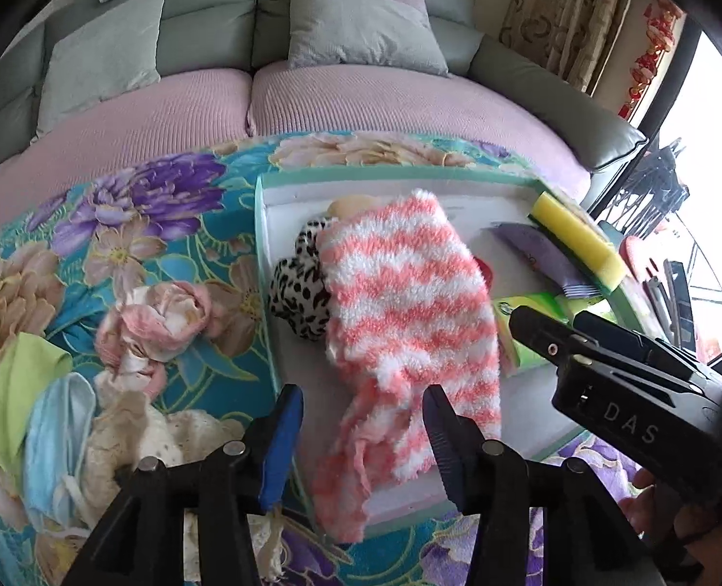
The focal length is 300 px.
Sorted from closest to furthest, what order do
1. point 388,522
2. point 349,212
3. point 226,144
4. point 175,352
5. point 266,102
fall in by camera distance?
point 388,522 → point 175,352 → point 349,212 → point 226,144 → point 266,102

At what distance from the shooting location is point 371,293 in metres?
0.127

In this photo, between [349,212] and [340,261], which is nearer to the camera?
[340,261]

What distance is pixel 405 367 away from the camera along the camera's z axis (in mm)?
123

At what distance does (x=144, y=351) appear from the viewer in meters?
0.120

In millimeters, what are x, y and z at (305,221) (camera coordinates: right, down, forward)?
(-42, -54, 218)

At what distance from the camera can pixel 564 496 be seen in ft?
0.160

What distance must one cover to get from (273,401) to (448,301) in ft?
0.339

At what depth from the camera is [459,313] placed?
0.141 m

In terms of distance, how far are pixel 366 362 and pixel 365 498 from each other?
0.179 ft

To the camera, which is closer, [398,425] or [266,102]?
[398,425]

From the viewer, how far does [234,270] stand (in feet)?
0.613

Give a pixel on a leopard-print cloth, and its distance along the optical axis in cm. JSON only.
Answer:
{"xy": [299, 293], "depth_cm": 12.7}

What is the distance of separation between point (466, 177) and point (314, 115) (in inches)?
9.96

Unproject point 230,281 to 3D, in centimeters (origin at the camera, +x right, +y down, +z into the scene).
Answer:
(-8.5, -0.8, 18.1)

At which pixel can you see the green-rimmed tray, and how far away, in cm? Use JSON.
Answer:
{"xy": [260, 235], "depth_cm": 16.8}

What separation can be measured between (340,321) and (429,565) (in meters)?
0.137

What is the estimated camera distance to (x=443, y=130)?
399mm

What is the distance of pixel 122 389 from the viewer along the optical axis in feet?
0.360
